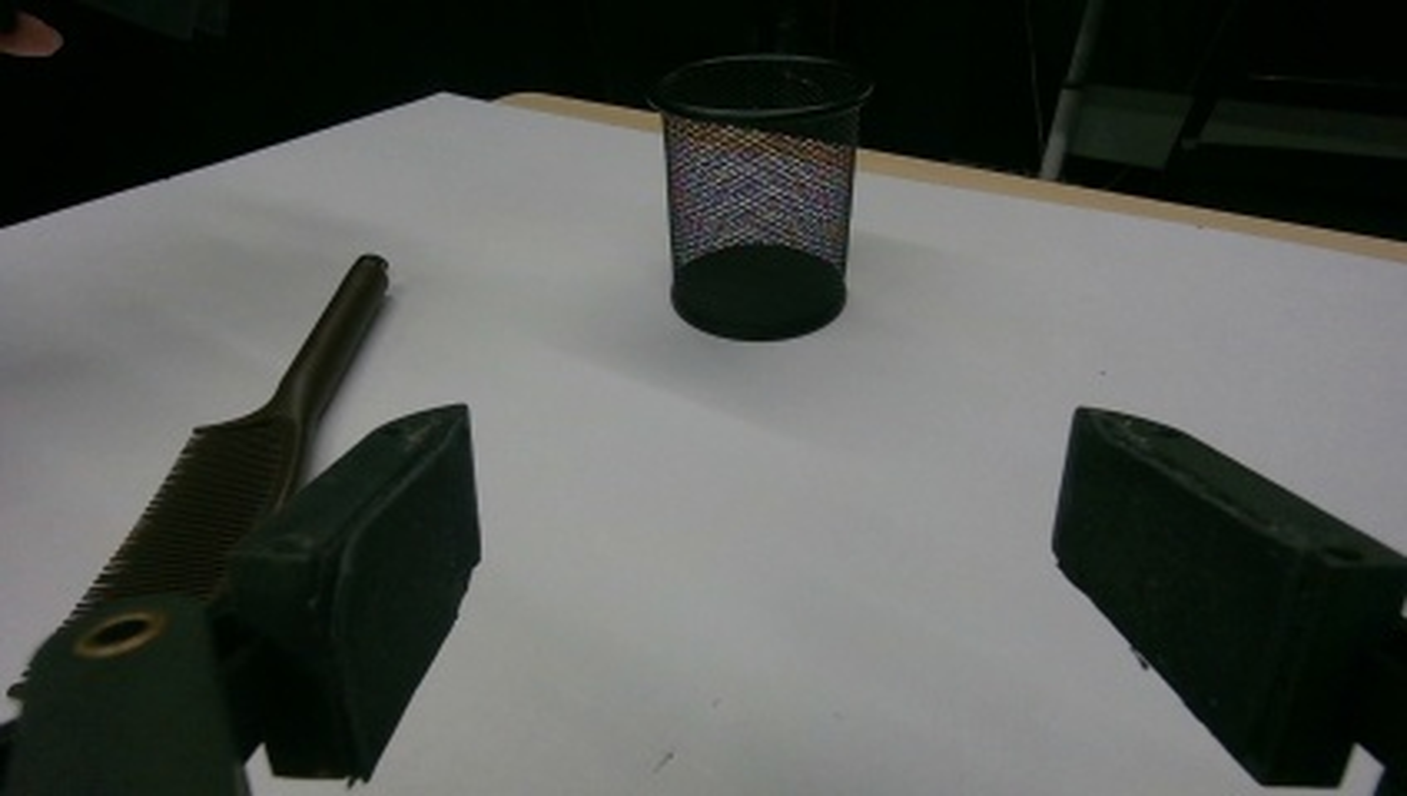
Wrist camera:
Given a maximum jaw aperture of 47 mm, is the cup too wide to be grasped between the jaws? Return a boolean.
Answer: true
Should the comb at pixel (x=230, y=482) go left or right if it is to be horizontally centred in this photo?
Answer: right
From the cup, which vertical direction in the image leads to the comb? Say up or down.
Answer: down
